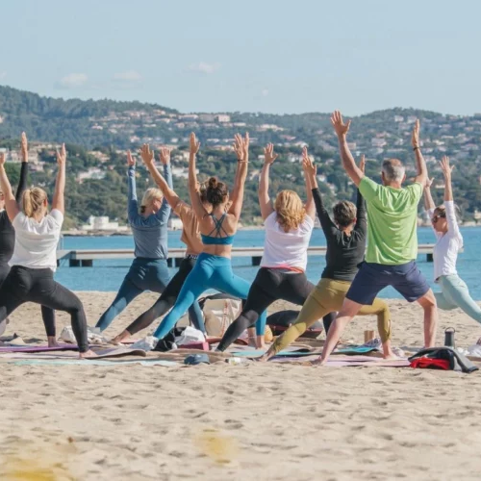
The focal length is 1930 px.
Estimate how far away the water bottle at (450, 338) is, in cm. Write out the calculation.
Opposite edges: (449, 327), (449, 347)
Physical size ≈ 16.8 cm
Apparent size = 347 − 327 = 20 px
Distance from the camera = focal length × physical size ÷ apparent size = 1930 × 16.8 ÷ 20 = 1621.2 cm
